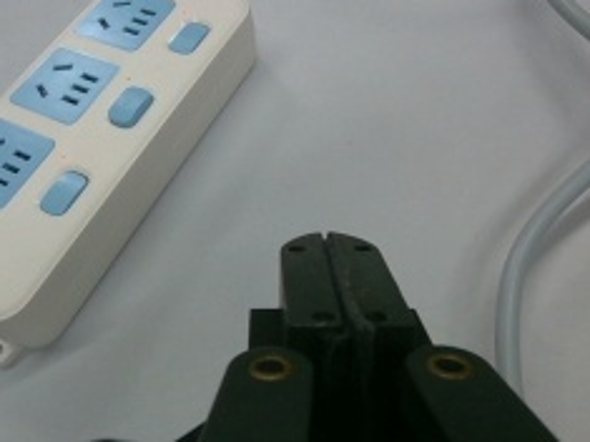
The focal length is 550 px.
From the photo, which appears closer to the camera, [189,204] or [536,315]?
[536,315]

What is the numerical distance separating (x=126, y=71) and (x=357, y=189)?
10.4cm

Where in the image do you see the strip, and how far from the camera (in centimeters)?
[69, 134], 20.2 centimeters

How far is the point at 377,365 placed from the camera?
8.0 cm

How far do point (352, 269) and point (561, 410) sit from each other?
111mm

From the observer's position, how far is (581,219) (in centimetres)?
20.4

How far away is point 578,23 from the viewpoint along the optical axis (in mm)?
252

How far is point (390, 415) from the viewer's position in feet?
0.260

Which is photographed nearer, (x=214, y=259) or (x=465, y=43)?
(x=214, y=259)

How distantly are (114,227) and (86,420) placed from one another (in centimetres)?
6.7

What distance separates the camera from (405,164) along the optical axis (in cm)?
22.2

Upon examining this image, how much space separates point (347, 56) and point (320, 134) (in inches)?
1.88

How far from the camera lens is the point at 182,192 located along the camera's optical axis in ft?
0.725

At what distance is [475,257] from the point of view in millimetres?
198

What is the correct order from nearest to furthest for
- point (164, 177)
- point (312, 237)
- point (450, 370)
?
point (450, 370)
point (312, 237)
point (164, 177)

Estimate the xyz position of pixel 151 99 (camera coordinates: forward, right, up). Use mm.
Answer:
(208, -55, 46)

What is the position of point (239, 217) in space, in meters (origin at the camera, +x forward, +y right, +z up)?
(0.213, -0.022, 0.001)

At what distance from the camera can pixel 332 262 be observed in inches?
4.38
